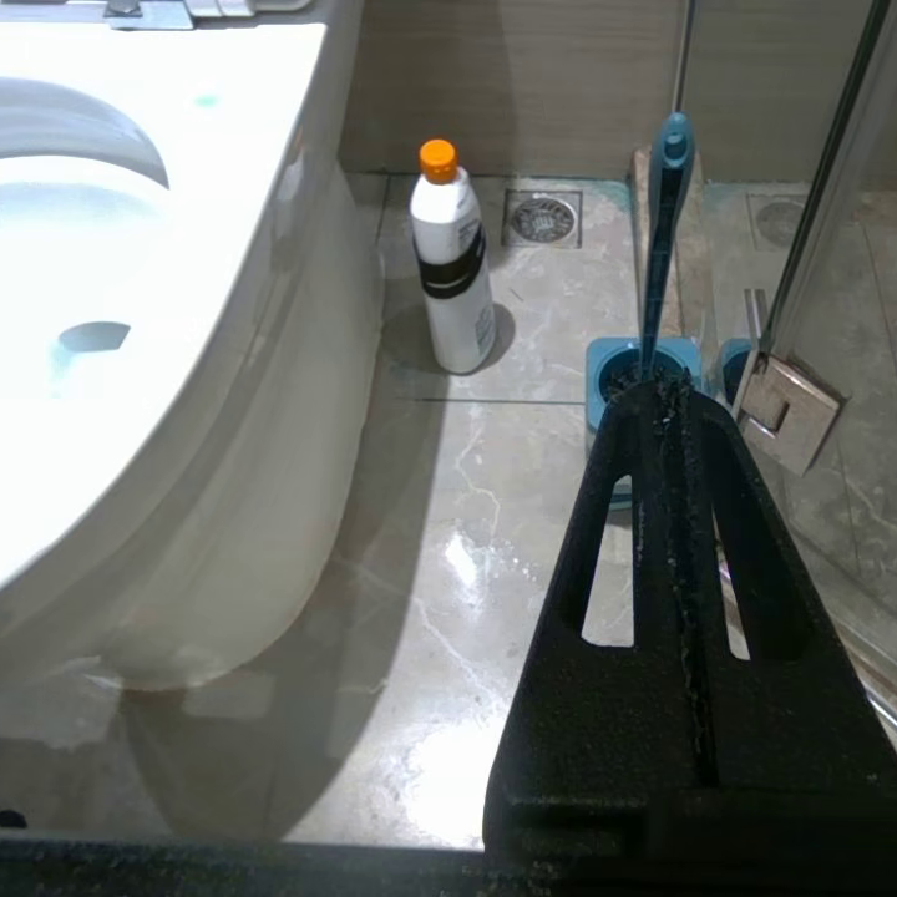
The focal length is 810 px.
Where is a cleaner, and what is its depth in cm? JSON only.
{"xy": [446, 213], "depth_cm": 67.2}
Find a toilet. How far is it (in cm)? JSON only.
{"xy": [86, 278], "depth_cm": 61.4}
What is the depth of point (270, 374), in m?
0.51
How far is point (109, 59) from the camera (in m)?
0.53
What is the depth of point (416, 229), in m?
0.68
